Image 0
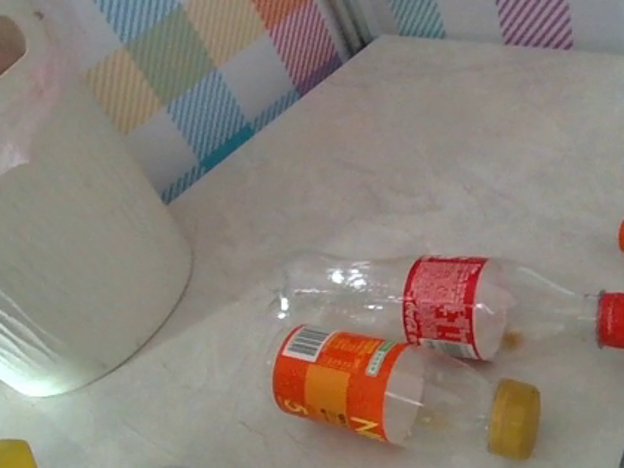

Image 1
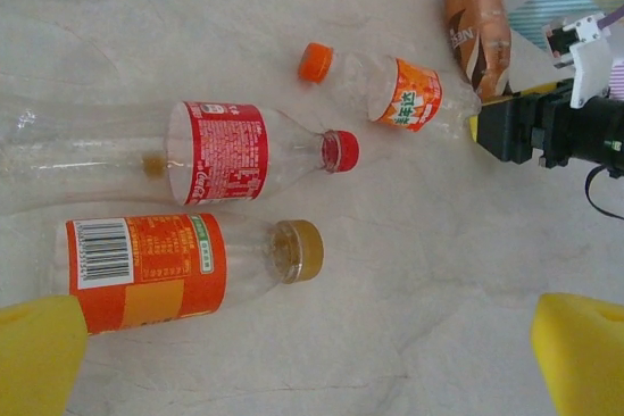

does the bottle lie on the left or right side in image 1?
left
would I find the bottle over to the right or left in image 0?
right
